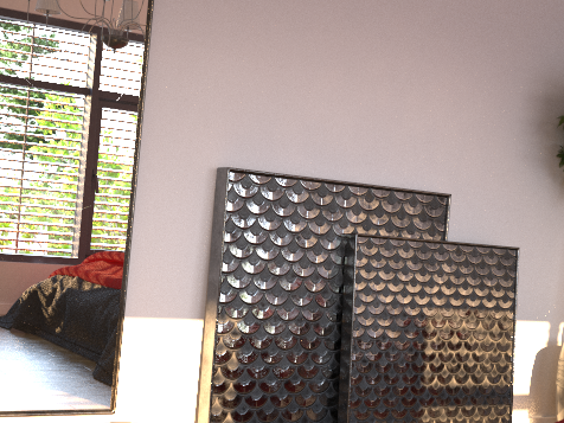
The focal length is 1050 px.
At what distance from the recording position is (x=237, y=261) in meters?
4.55

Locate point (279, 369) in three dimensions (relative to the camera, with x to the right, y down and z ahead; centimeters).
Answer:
(-1, 71, 467)

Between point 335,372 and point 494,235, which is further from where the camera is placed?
point 494,235

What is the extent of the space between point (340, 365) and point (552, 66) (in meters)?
2.01

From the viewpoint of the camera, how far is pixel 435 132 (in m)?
5.18

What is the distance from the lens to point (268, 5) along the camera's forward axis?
465cm

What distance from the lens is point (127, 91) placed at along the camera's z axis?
14.2 ft

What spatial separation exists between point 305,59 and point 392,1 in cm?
56

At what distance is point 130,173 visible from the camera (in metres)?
4.36

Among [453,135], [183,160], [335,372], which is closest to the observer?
[183,160]

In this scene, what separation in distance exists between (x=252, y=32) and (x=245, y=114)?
350mm

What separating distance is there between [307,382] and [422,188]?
114 cm

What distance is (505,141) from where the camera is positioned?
17.8ft

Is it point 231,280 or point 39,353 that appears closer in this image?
point 39,353

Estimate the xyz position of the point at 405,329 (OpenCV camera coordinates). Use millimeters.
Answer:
(585, 559, 4911)

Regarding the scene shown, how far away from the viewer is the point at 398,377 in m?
4.88

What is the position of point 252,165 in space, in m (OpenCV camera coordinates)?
(-0.13, -0.20, 4.67)

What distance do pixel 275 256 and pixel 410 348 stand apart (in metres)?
0.83

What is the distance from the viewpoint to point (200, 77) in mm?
4507

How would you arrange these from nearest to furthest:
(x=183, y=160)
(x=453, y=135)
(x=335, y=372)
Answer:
(x=183, y=160)
(x=335, y=372)
(x=453, y=135)

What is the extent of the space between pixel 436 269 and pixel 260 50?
134 centimetres

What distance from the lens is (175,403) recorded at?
456cm

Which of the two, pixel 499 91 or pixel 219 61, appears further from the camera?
pixel 499 91
